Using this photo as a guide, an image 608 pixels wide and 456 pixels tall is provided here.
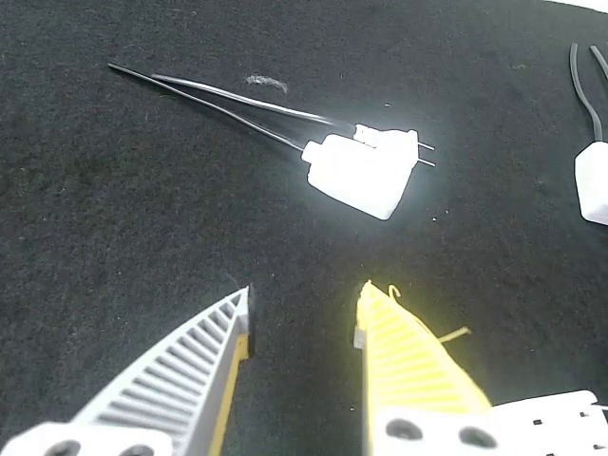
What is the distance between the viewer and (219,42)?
280 millimetres

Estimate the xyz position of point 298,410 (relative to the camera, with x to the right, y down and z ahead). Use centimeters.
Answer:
(0.2, 7.6, 17.7)

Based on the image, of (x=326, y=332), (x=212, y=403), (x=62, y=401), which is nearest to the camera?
(x=212, y=403)

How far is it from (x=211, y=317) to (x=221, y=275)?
0.273ft

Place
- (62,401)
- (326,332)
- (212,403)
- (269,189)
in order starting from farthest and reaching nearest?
(269,189) → (326,332) → (62,401) → (212,403)

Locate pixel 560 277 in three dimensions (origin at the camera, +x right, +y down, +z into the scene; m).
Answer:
(0.142, 0.029, 0.230)

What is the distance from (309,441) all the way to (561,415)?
3.89 inches

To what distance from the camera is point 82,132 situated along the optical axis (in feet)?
0.744

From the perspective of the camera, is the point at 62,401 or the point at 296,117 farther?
the point at 296,117

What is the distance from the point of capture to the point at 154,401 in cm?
8.6

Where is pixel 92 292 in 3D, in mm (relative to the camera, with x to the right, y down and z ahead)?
(-86, 29, 187)

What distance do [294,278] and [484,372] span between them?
0.317ft

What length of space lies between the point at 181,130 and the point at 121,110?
35 mm

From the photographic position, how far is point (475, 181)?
254 millimetres

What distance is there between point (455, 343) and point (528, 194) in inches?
4.35

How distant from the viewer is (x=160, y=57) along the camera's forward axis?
26.4 cm

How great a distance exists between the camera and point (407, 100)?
280 millimetres

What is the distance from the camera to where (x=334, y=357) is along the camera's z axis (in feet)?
0.623

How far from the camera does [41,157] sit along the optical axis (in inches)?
8.49

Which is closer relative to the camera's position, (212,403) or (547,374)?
(212,403)

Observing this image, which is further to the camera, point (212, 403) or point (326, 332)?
point (326, 332)

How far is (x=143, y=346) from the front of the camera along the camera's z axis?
7.06 inches

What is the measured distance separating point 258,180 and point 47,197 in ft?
0.333
